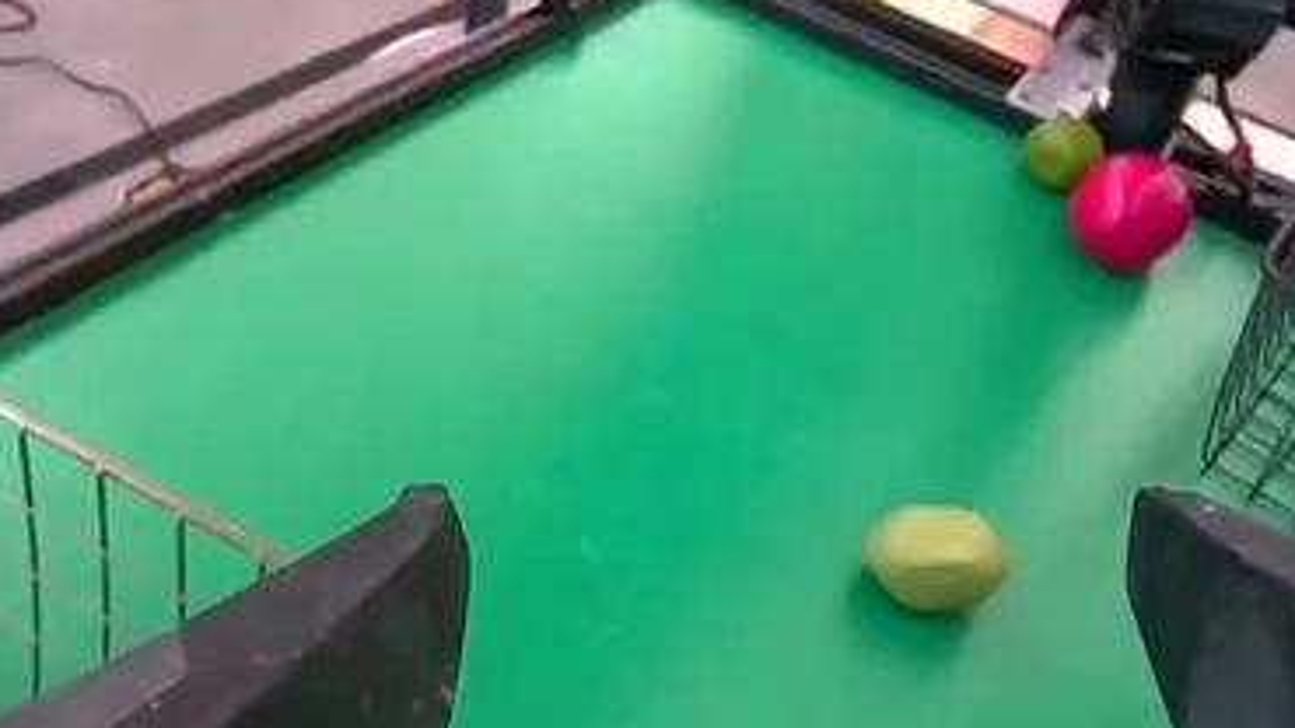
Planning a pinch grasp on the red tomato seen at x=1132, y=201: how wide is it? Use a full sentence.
The red tomato seen at x=1132, y=201 has a width of 2.7 in.
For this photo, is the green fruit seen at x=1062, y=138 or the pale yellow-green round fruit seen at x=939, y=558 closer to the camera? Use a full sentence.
Checking the green fruit seen at x=1062, y=138 against the pale yellow-green round fruit seen at x=939, y=558, the one with less depth is the pale yellow-green round fruit.
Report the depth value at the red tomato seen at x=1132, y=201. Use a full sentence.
The range from the camera to the red tomato seen at x=1132, y=201 is 27.0 in.
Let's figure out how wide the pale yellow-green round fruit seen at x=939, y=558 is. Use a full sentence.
The real-world width of the pale yellow-green round fruit seen at x=939, y=558 is close to 2.2 in.
